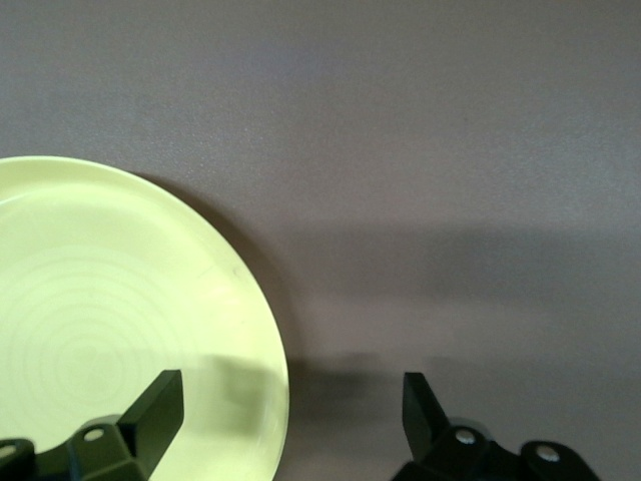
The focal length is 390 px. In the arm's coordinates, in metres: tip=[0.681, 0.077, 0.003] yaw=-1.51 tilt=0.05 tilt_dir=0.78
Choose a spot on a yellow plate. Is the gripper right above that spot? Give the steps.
Yellow plate: at (123, 290)
Spot straight below the gripper: (298, 379)
Gap right in the image ~ -0.073 m
Gap up in the image ~ 0.040 m
Image right, in the arm's axes = (cos(yaw), sin(yaw)) = (cos(-1.51), sin(-1.51)) = (0.061, -0.998)
Image up, in the arm's axes = (-sin(yaw), cos(yaw)) = (0.998, 0.061)
Move = gap right * image right + gap up * image up = -0.073 * (0.061, -0.998) + 0.040 * (0.998, 0.061) = (0.035, 0.075) m
New position = tip + move = (0.681, 0.077) + (0.035, 0.075) = (0.716, 0.152) m
Length of the move = sqrt(0.035**2 + 0.075**2) = 0.083 m
Lined up (within 0.02 m)? 0.083 >= 0.02, so no
